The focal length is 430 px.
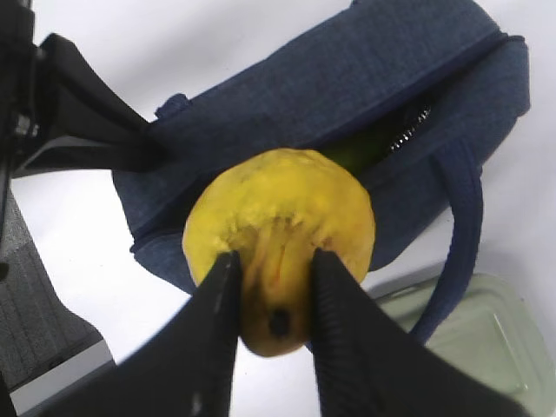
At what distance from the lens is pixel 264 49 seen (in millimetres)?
435

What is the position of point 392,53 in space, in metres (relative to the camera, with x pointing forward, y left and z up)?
(0.195, -0.051, 0.063)

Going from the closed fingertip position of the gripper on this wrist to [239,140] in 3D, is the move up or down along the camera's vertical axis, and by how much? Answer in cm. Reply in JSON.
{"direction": "up", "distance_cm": 5.2}

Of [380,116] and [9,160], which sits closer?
[9,160]

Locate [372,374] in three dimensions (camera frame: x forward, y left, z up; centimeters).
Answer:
(6.5, -1.4, -2.8)

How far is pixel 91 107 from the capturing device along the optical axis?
17.9 centimetres

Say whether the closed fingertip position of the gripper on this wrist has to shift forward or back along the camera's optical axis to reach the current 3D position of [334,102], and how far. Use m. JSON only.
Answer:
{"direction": "forward", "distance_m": 0.079}

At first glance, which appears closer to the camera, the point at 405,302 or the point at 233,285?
the point at 233,285

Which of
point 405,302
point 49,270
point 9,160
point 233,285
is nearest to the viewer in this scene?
point 233,285

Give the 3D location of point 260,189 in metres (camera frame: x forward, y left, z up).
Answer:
(0.127, 0.006, 0.001)

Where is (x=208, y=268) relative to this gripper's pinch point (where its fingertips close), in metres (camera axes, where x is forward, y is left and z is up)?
(0.005, 0.020, 0.003)

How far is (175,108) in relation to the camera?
218 millimetres

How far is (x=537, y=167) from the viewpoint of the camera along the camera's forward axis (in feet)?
1.204

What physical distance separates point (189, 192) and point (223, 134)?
0.038 metres

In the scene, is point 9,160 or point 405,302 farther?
point 405,302

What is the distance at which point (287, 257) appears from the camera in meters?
0.112

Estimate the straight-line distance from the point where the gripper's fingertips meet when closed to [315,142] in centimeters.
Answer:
10.2

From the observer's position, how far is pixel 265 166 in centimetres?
13.6

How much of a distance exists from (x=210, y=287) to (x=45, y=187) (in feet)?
1.388

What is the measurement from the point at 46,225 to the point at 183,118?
303 millimetres

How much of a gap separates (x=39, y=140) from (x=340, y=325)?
0.441 feet

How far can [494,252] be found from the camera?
356 mm

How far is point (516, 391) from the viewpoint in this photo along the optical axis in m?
0.279

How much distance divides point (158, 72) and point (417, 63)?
329 mm

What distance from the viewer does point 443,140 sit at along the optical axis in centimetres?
19.9

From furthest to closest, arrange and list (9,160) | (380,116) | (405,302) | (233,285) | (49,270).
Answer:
1. (49,270)
2. (405,302)
3. (380,116)
4. (9,160)
5. (233,285)

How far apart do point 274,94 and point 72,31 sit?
0.389 metres
